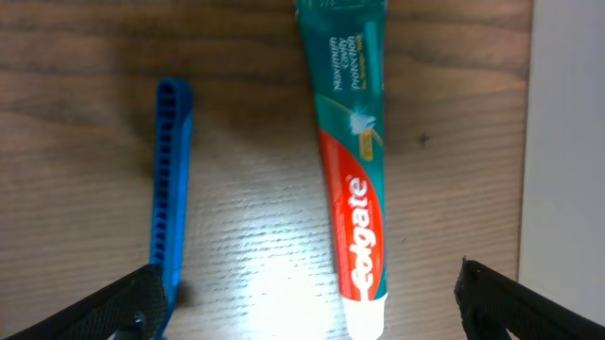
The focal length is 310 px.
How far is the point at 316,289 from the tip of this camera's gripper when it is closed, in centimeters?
5.8

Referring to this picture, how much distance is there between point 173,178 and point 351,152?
0.067 meters

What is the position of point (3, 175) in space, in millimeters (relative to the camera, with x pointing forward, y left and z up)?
(117, 116, -2)

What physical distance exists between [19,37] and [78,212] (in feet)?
0.218

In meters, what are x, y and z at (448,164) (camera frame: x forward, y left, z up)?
(0.141, -0.066, 0.003)

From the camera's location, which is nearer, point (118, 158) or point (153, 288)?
point (153, 288)

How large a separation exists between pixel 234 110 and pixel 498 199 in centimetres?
13.2

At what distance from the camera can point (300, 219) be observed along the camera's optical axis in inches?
5.41

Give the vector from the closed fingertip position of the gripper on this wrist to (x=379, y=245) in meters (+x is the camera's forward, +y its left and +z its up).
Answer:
(0.027, -0.031, 0.004)

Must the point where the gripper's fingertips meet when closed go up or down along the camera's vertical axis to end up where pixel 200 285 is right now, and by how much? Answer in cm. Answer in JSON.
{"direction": "down", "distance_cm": 1.8}

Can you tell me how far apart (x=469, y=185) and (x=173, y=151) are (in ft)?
0.431

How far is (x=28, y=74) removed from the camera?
0.110m

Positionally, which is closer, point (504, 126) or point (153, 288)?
point (153, 288)

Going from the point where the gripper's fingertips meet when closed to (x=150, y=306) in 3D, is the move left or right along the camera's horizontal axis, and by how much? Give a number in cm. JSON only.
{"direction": "left", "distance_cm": 4.6}

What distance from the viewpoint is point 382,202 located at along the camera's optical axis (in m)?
0.122

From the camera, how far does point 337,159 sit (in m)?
0.117

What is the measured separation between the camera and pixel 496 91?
0.446 ft

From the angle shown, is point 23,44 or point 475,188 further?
point 475,188

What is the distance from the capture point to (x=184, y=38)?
114 millimetres

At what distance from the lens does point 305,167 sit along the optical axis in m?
0.132

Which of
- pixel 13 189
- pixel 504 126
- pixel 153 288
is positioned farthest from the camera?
pixel 504 126

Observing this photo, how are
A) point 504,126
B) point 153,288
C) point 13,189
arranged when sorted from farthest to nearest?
point 504,126, point 13,189, point 153,288

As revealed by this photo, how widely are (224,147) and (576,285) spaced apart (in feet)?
0.523

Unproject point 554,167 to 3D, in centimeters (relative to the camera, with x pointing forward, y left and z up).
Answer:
(13.1, -10.8, 0.1)

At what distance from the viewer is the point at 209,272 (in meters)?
0.137

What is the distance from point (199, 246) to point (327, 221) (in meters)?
0.057

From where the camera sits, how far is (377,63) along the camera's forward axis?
0.113 meters
